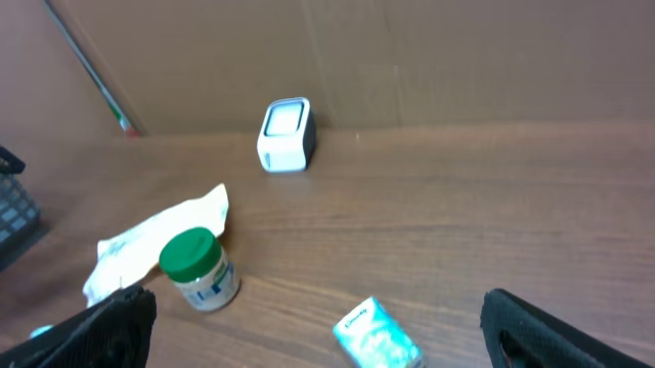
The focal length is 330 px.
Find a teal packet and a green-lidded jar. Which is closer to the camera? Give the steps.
Teal packet: pixel (376, 342), depth ~ 29.4 cm
Green-lidded jar: pixel (197, 265), depth ~ 35.8 cm
Comparison: 29.4 < 35.8
Answer: teal packet
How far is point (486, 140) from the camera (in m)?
0.542
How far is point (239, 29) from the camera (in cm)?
65.2
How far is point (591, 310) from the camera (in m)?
0.300
